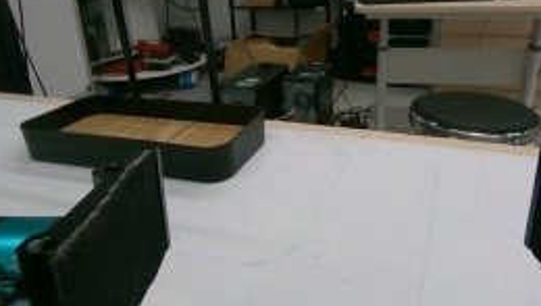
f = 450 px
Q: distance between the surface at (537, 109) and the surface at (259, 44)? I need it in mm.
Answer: 1619
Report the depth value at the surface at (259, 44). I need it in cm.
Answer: 275.6
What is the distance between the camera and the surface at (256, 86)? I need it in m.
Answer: 1.678
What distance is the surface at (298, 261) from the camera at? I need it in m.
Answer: 0.254
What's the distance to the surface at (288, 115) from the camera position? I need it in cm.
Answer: 184.1
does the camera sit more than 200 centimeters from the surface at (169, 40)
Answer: yep
